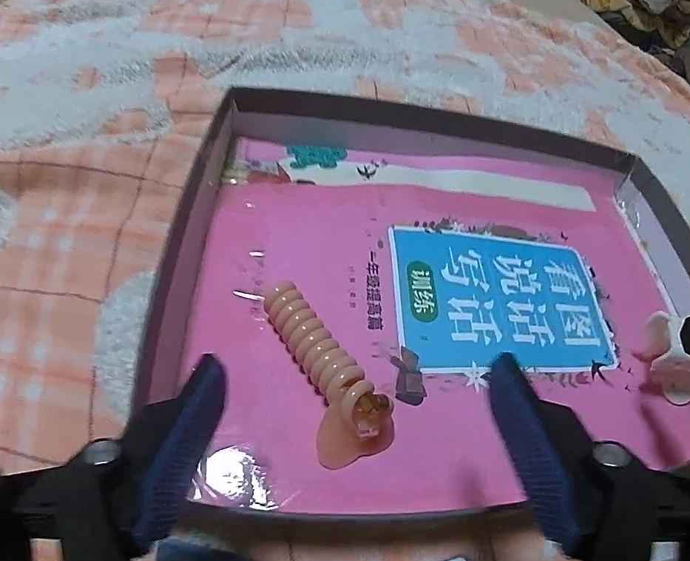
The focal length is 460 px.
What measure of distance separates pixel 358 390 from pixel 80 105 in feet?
0.920

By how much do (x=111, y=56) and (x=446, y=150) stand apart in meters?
0.292

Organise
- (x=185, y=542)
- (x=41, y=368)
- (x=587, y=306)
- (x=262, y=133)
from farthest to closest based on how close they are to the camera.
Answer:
(x=262, y=133), (x=587, y=306), (x=41, y=368), (x=185, y=542)

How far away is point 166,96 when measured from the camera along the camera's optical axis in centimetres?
28.9

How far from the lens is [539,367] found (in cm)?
20.5

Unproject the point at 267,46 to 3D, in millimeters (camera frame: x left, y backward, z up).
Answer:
(69, -359, 205)

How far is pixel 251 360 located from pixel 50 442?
9.5 centimetres

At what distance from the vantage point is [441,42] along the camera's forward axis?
0.440 metres

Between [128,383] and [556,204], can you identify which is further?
[556,204]

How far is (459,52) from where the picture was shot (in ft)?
1.422

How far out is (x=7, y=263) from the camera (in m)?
0.190

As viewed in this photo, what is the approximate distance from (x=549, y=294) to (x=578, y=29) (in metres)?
0.621

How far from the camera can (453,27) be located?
48.2 cm

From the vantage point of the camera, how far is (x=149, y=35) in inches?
13.95

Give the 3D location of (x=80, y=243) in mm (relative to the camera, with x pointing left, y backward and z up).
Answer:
(135, -204, 17)

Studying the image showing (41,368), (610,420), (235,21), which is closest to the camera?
(41,368)

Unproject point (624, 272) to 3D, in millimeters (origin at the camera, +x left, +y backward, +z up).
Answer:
(-183, -259, 2)

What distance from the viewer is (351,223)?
0.795 ft

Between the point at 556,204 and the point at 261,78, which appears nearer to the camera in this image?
the point at 556,204

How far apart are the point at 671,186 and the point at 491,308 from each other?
0.930 ft

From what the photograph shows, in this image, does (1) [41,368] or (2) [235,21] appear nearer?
(1) [41,368]

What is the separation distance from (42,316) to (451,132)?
0.262m

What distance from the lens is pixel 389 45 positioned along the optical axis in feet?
1.335
